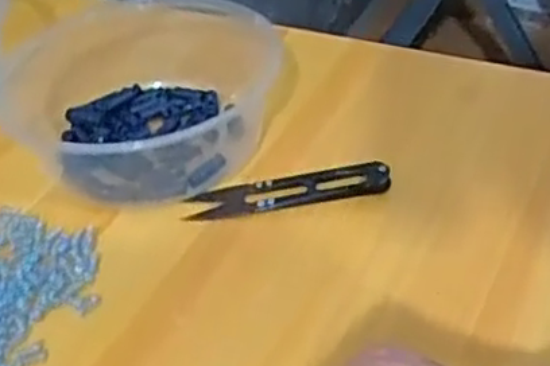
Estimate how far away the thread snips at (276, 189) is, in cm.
44.8
